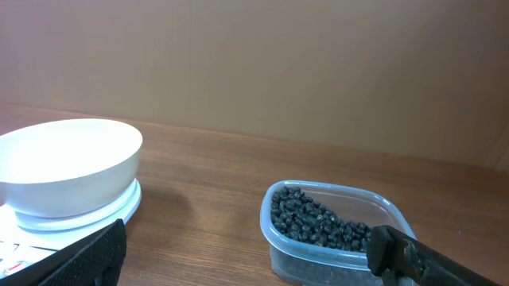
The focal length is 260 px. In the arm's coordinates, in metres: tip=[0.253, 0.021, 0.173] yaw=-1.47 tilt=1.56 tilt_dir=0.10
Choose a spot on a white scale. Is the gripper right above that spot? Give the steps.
White scale: at (50, 233)
Where the gripper would land: below the picture
Gap right in the picture ≈ -0.209 m
Gap up in the picture ≈ 0.140 m
Picture right, in the arm's axes = (cos(yaw), sin(yaw)) = (cos(-1.47), sin(-1.47)) = (0.101, -0.995)
Picture up, in the arm's axes = (-sin(yaw), cos(yaw)) = (0.995, 0.101)
Move = gap right × picture right + gap up × picture up = -0.209 × (0.101, -0.995) + 0.140 × (0.995, 0.101) = (0.118, 0.222) m
Target = tip + move = (0.253, 0.021) + (0.118, 0.222) = (0.371, 0.243) m
Length of the move = √(0.118² + 0.222²) = 0.251 m
Lined up (within 0.02 m)? 0.251 ≥ 0.02, so no
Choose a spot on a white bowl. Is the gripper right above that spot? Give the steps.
White bowl: at (69, 159)
Where the gripper would land: below the picture
Gap right in the picture ≈ -0.251 m
Gap up in the picture ≈ 0.250 m
Picture right, in the arm's axes = (cos(yaw), sin(yaw)) = (cos(-1.47), sin(-1.47)) = (0.101, -0.995)
Picture up, in the arm's axes = (-sin(yaw), cos(yaw)) = (0.995, 0.101)
Move = gap right × picture right + gap up × picture up = -0.251 × (0.101, -0.995) + 0.250 × (0.995, 0.101) = (0.223, 0.275) m
Target = tip + move = (0.253, 0.021) + (0.223, 0.275) = (0.476, 0.296) m
Length of the move = √(0.223² + 0.275²) = 0.354 m
Lined up (within 0.02 m)? 0.354 ≥ 0.02, so no
